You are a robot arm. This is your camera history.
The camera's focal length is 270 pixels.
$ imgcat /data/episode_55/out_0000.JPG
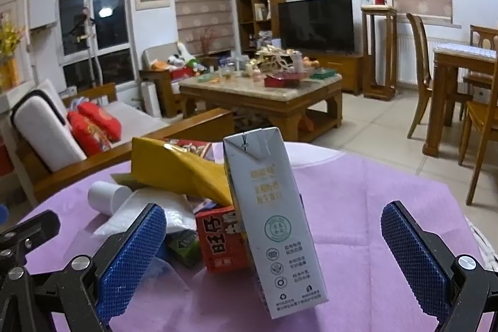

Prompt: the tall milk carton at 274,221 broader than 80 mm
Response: No

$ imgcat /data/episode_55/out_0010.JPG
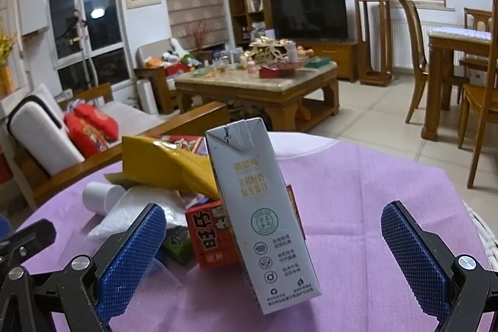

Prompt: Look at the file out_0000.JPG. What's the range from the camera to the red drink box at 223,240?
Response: Approx. 187 mm

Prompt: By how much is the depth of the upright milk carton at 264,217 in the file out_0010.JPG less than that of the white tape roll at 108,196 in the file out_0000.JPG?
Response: 104 mm

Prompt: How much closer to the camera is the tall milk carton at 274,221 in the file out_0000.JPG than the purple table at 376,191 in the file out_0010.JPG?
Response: 107 mm

